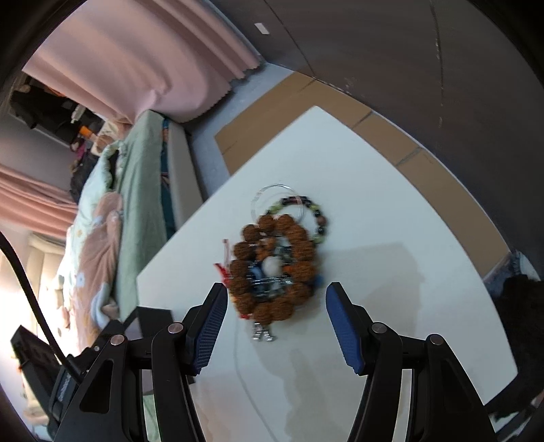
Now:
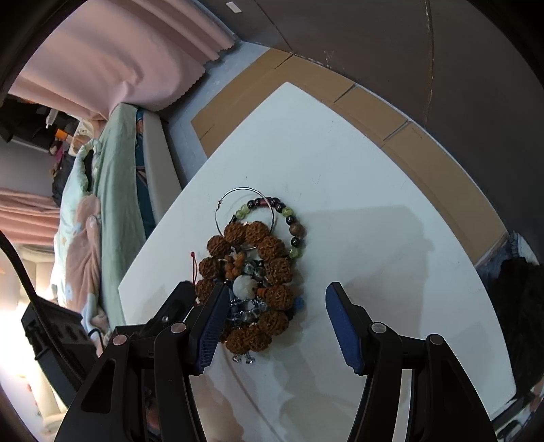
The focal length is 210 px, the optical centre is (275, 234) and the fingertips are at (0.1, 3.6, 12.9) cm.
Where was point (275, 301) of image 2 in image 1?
[301, 272]
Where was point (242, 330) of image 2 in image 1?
[267, 302]
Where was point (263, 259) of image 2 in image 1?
[291, 242]
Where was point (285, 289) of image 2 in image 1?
[309, 264]
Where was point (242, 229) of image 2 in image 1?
[272, 220]
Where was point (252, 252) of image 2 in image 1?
[281, 238]
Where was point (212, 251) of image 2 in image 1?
[246, 235]
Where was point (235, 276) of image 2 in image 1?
[265, 257]
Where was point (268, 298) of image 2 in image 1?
[295, 271]
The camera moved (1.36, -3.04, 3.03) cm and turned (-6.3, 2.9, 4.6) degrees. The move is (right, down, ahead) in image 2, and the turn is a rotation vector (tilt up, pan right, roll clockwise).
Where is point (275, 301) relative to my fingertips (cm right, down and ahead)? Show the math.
Match in image 1: (301, 272)
Lens distortion: small
Corrected for the turn = (301, 272) rotated by (6.3, -2.9, -4.6) degrees = (292, 247)
Disparity in y = 247 − 301 = -54 px
Pixels from centre = 247 − 234 = 13 px
Depth = (focal length × move down − pixels from centre × move ahead) ÷ disparity = (210 × (-3.04) − 13 × 3.03) ÷ (-54) = (-638.4 − 39.39) ÷ (-54) = -677.79 ÷ (-54) = 12.6 cm
Right of the camera ≈ 0.0 cm
Down from the camera ≈ 4.2 cm
Offset = (right, down, depth) − fingertips = (0.0, 4.2, 12.6) − (0.1, 3.6, 12.9) = (-0.1, 0.6, -0.3) cm
Would closing now pinch that exact spot? yes
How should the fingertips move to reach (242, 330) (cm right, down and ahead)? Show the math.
Match in image 1: (267, 302)
Lens distortion: too large to triangulate
Depth ≈ 13.5 cm
Right of the camera ≈ -2.3 cm
Down from the camera ≈ 6.7 cm
Offset = (right, down, depth) − fingertips = (-2.3, 6.7, 13.5) − (0.1, 3.6, 12.9) = (-2.4, 3.1, 0.6) cm
Would closing now pinch that exact spot? no
